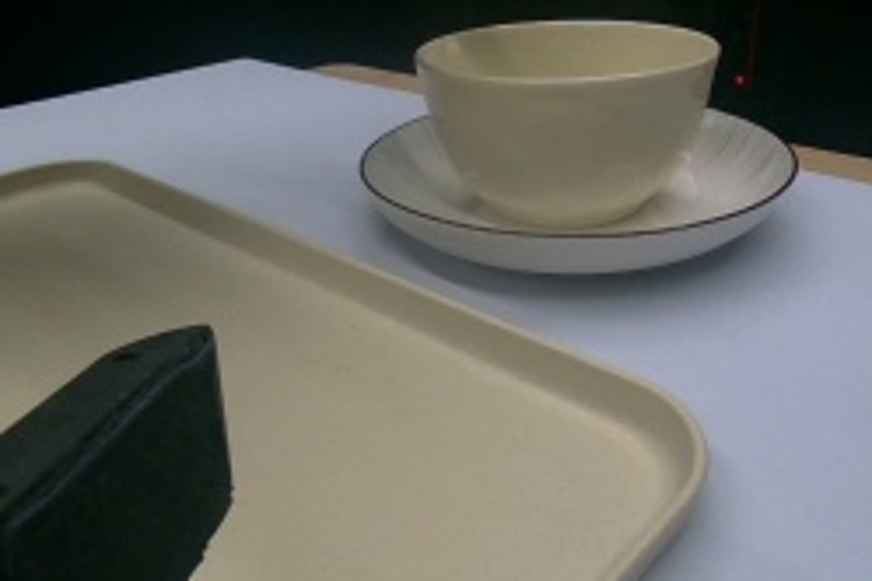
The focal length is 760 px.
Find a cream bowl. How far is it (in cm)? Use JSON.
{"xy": [562, 99], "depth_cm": 25.9}
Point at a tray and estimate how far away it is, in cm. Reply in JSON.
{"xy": [471, 474], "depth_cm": 19.4}
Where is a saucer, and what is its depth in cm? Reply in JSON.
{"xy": [737, 173], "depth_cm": 32.9}
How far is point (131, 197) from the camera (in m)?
0.366
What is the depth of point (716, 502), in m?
0.185
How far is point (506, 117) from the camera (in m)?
0.269
